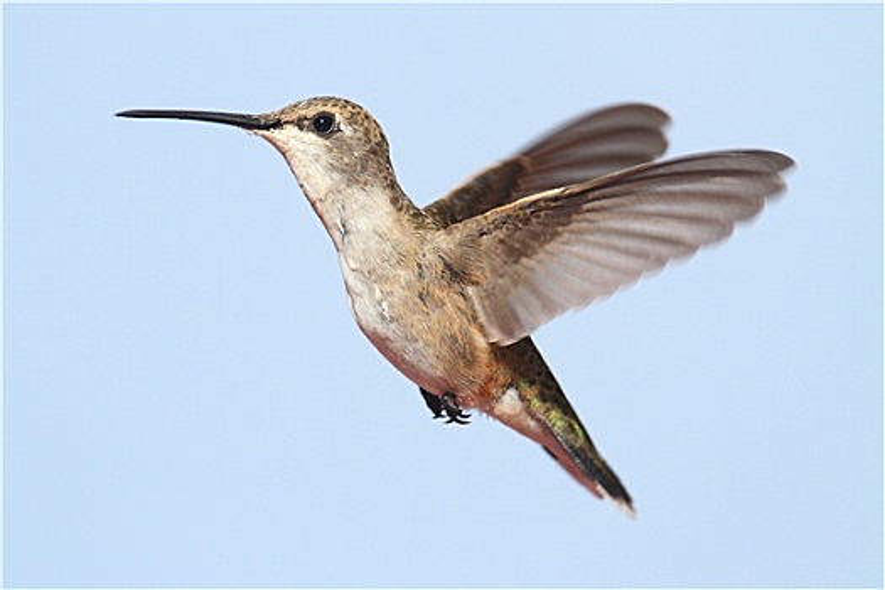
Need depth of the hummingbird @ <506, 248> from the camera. approximately 25.9 centimetres
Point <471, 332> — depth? approximately 26.2 centimetres
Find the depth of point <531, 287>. approximately 25.8 centimetres
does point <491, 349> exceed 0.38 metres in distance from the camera no
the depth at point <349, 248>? approximately 25.8 centimetres
